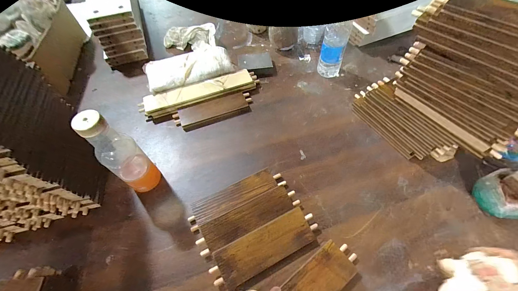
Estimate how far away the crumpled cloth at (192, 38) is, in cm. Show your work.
Edge pixels: (163, 41), (215, 35)
True size ≈ 16.6 cm
Size in the image = √((215 - 163)² + (41 - 35)²) = 52 px
Focal length ≈ 230 px
Distance from the camera = focal length × true size / size in the image = 230 × 16.6 / 52 = 73.4 cm
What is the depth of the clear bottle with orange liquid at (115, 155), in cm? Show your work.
Edge pixels: (73, 116), (158, 184)
True size ≈ 19.7 cm
Size in the image = √((158 - 73)² + (184 - 116)²) = 109 px
Distance from the camera = focal length × true size / size in the image = 230 × 19.7 / 109 = 41.6 cm
